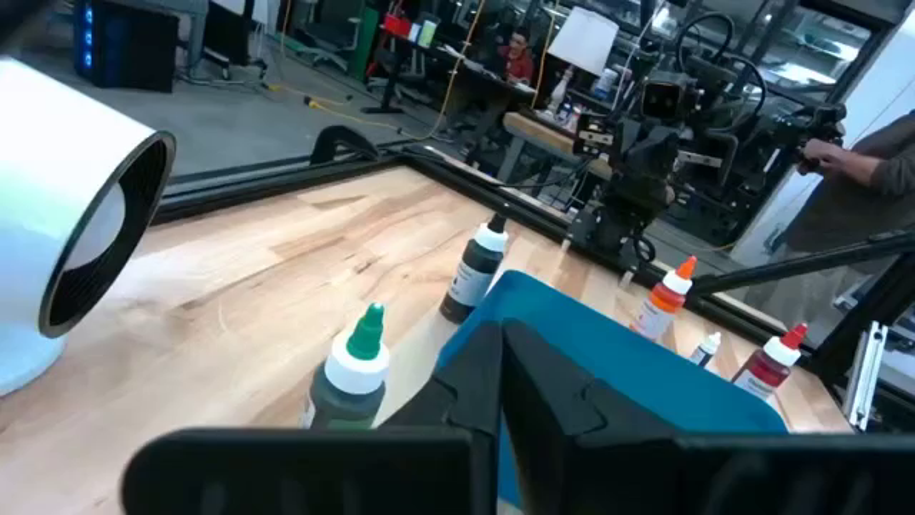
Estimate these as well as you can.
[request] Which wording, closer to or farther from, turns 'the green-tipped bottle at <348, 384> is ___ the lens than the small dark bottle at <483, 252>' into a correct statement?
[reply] closer to
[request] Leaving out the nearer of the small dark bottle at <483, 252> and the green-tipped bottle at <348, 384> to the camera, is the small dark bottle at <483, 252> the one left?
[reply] yes
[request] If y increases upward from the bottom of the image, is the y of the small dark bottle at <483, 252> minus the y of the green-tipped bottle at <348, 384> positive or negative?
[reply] positive
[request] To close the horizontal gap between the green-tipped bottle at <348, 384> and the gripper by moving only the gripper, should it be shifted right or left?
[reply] left
